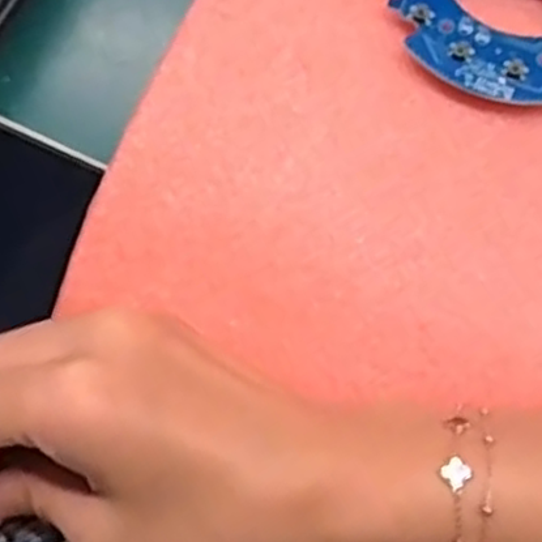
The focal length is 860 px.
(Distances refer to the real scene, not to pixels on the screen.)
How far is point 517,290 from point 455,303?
0.064 ft

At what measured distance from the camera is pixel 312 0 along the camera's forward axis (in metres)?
0.284

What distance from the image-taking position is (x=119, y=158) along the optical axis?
28.0 centimetres

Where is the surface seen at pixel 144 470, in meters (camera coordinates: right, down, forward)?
(-0.031, 0.049, 0.221)

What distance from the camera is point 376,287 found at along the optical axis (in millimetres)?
265

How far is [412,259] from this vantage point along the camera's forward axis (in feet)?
0.867

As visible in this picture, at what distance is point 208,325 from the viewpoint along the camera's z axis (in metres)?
0.279

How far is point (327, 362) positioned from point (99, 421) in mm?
79

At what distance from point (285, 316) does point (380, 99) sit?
7.6 centimetres

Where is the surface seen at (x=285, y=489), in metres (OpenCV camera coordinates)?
(0.004, 0.056, 0.225)

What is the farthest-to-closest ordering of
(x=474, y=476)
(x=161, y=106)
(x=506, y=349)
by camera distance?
(x=161, y=106) > (x=506, y=349) > (x=474, y=476)

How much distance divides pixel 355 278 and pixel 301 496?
2.83 inches

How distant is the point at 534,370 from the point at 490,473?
1.93 inches

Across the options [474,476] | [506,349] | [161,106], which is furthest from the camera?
[161,106]

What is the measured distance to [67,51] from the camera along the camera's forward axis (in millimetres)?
317

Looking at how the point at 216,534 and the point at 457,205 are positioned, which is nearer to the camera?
the point at 216,534

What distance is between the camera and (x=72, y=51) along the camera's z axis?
0.317 metres

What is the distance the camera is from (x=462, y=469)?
0.711 ft

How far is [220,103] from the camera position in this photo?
280mm

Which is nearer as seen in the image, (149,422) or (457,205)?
(149,422)

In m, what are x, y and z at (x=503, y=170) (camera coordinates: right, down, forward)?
(0.074, -0.032, 0.264)

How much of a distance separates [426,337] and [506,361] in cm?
2.5
